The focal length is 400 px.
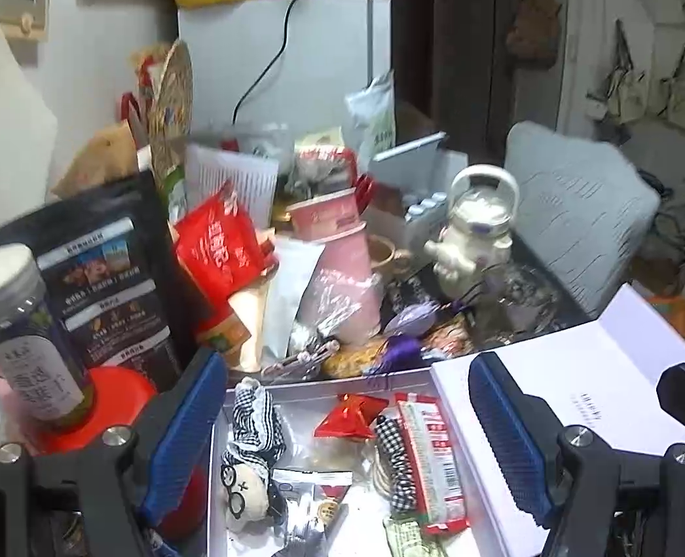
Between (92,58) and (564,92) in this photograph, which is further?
(564,92)

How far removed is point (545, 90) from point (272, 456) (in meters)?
2.26

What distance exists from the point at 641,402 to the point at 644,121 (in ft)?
7.12

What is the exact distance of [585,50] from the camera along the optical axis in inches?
56.35

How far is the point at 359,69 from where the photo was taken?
2.870 ft

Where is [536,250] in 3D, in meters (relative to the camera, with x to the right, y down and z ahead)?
(0.386, -0.050, 0.734)

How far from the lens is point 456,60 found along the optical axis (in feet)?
10.17

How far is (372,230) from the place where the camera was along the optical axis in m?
0.61

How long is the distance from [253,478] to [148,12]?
38.67 inches

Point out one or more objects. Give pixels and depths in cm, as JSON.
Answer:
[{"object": "open lid", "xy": [575, 388], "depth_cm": 34.6}, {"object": "jar", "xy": [18, 329], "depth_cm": 17.1}, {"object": "black pouch", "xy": [110, 275], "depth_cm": 28.7}, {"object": "little checked doll", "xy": [251, 453], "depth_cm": 32.6}, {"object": "red pouch", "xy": [352, 417], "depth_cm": 35.0}, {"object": "long red snack bar", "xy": [431, 466], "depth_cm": 31.7}]

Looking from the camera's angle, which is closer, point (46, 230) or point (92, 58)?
point (46, 230)

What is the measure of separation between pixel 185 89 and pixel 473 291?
56.6 centimetres

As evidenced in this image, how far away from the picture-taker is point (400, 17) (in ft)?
10.28

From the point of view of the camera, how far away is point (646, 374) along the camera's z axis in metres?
0.34

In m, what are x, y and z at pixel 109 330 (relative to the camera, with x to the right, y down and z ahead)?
(-0.195, 0.047, 0.297)

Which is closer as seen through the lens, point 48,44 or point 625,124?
point 48,44

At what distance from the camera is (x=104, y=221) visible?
10.81 inches

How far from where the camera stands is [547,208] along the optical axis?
720 millimetres
